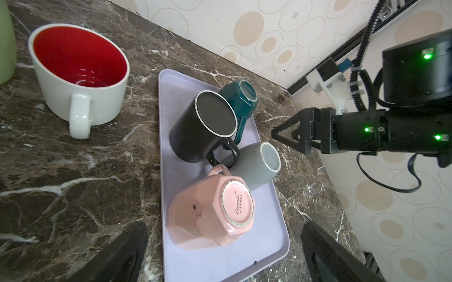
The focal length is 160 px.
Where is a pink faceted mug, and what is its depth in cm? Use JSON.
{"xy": [211, 209], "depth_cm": 16.2}
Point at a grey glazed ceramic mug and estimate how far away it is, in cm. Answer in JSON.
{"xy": [258, 166], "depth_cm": 25.6}
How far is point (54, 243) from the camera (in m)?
0.160
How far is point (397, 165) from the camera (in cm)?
54.8
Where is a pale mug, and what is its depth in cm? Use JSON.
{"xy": [82, 68], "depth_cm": 22.1}
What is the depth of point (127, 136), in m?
0.246
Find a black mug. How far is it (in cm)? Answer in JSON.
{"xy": [204, 128], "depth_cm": 21.7}
